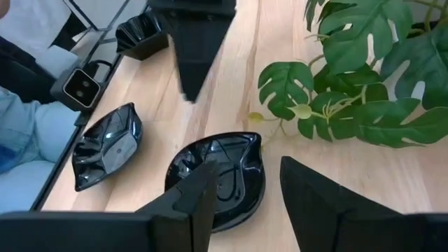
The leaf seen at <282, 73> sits 10.2 cm from the gripper's fingertips.
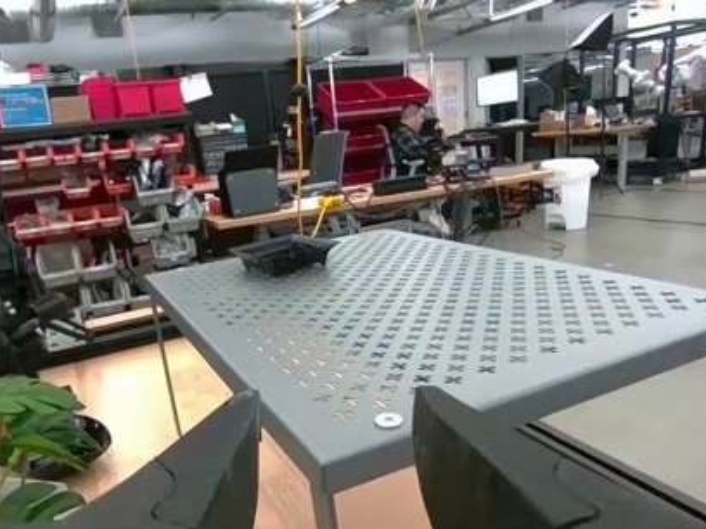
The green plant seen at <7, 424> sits 25.6 cm from the gripper's fingertips.
